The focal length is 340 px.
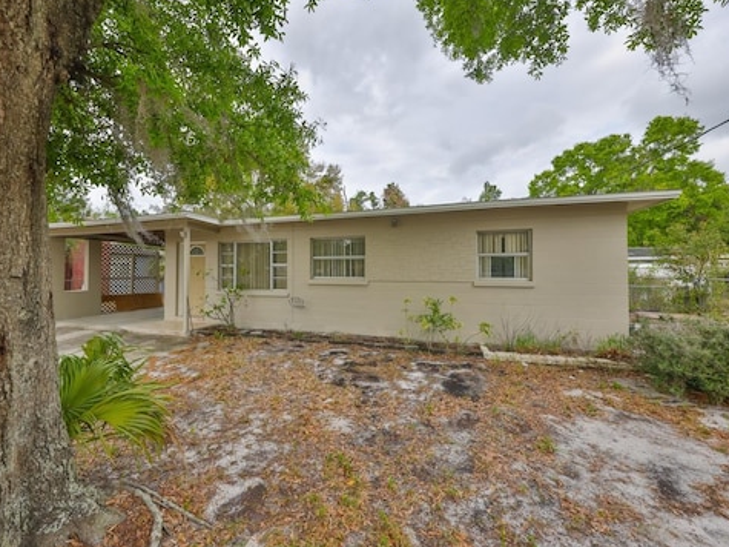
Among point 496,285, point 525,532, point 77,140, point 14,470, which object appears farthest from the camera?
point 496,285

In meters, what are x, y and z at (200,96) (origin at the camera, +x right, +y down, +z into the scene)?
(-1.76, -1.88, 3.43)

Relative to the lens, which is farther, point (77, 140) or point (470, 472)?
point (77, 140)

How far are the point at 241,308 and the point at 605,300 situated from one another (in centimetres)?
779

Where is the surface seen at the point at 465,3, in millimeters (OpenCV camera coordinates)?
(1282, -3525, 4486)

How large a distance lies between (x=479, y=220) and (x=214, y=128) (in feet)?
17.4

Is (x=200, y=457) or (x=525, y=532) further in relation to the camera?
(x=200, y=457)

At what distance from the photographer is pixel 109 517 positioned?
1.94 meters

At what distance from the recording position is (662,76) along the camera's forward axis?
368cm

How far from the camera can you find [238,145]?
3.91 metres

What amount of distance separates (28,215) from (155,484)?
1969mm

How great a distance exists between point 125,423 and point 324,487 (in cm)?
140

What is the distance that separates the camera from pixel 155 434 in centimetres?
210

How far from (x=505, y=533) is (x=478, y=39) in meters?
5.57

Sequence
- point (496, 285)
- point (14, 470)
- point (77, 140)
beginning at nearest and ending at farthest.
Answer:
point (14, 470) < point (77, 140) < point (496, 285)

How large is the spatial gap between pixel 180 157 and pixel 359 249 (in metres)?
4.62

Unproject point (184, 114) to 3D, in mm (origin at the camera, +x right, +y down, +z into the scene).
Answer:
(-1803, -1580, 3210)

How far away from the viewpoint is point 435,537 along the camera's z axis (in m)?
2.09

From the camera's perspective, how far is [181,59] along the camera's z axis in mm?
3390

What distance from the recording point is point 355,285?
7.87 metres

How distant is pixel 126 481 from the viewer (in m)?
2.30

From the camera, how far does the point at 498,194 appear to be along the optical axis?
110 feet

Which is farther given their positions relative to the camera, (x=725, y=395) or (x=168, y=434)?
(x=725, y=395)
